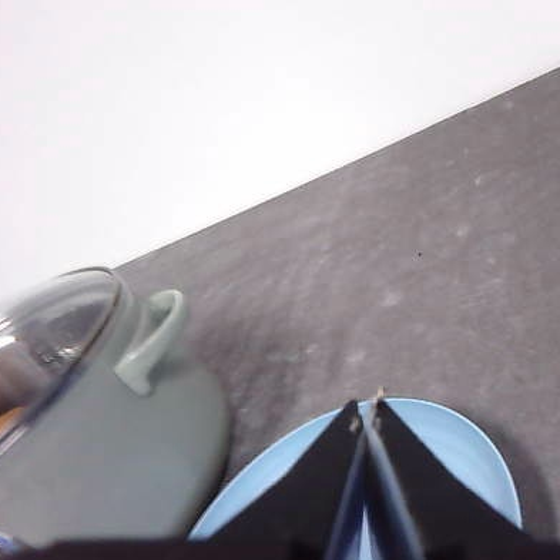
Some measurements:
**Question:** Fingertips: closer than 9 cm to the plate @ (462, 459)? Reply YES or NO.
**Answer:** NO.

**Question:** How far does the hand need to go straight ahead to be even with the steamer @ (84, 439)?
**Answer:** 17.4 cm.

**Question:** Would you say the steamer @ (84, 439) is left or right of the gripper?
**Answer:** Left.

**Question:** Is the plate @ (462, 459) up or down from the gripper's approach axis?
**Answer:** Down.

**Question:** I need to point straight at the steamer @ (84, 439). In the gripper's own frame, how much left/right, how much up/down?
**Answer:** Left 14.8 cm, down 12.3 cm.

